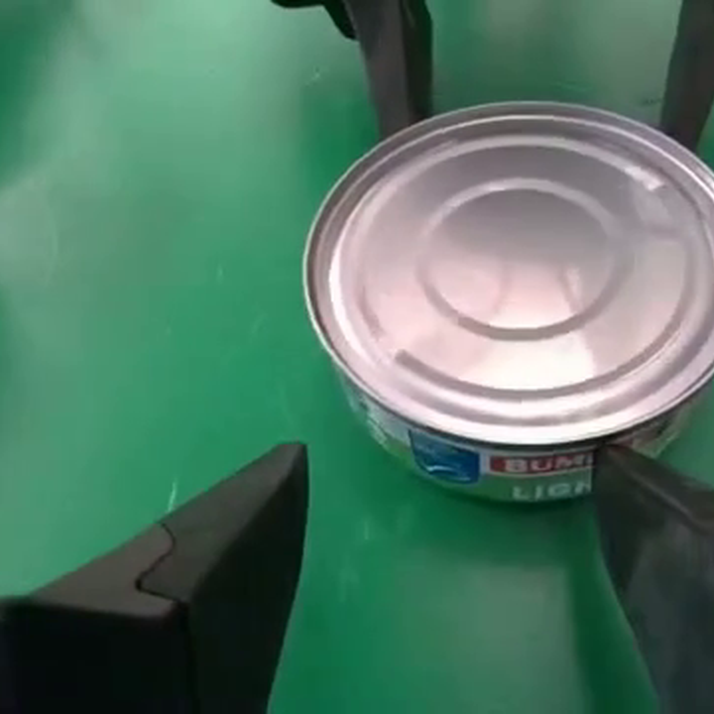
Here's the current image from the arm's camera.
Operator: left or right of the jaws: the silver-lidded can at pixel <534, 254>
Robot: Right.
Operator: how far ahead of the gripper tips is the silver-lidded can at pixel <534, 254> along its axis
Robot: Around 27 mm.
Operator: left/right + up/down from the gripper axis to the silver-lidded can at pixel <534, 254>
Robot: Right by 16 mm and up by 32 mm.
